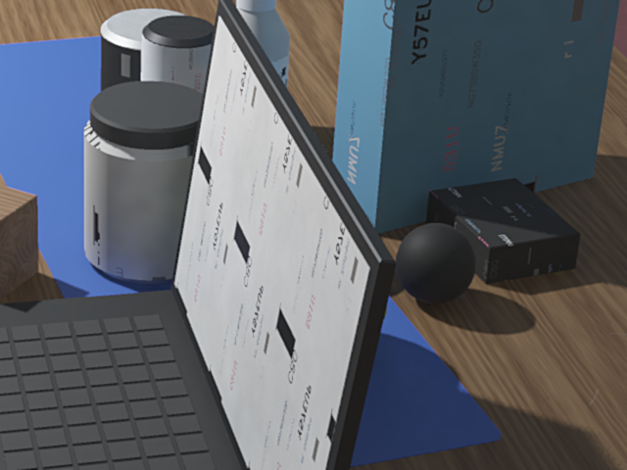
Of the point at (x=33, y=451) and the jar at (x=138, y=177), nearest the camera position is the point at (x=33, y=451).
Of the point at (x=276, y=151) and the point at (x=19, y=283), nearest the camera position is the point at (x=276, y=151).
Of the point at (x=124, y=376) and the box at (x=506, y=229), nearest the camera position is the point at (x=124, y=376).
